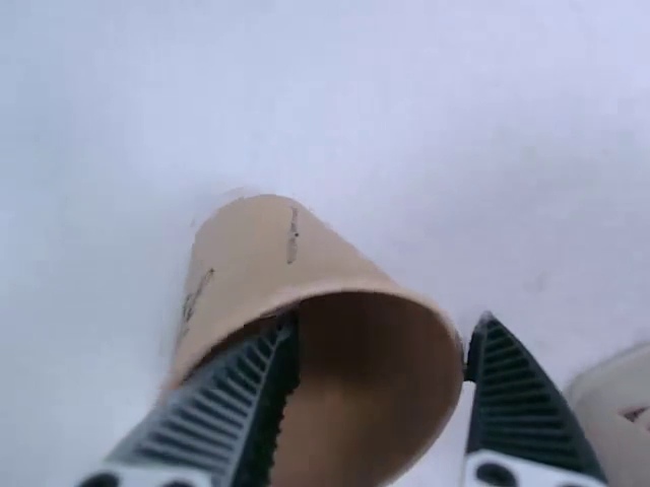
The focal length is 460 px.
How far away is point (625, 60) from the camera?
19.6cm

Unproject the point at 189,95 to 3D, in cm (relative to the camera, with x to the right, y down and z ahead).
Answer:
(-5.7, -6.3, 19.6)

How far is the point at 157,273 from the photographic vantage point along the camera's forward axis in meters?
0.20

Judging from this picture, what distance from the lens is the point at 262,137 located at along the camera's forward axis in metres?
0.20

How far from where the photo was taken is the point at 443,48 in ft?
0.65

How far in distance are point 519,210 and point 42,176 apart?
209mm

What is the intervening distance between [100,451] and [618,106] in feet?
0.91

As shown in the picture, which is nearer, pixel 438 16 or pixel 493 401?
pixel 493 401

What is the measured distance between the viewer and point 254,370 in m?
0.11

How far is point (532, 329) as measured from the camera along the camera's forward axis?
213 mm

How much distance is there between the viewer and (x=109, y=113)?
0.638 feet

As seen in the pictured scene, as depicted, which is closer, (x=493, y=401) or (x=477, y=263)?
(x=493, y=401)

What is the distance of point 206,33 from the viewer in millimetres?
198

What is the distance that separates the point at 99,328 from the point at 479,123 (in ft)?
0.62

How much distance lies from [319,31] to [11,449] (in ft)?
0.76

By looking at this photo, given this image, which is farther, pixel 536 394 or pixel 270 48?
pixel 270 48

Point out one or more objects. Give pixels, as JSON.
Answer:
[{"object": "loose cup", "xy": [264, 254]}]

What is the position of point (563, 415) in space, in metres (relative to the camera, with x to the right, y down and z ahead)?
(0.045, 0.033, 0.087)
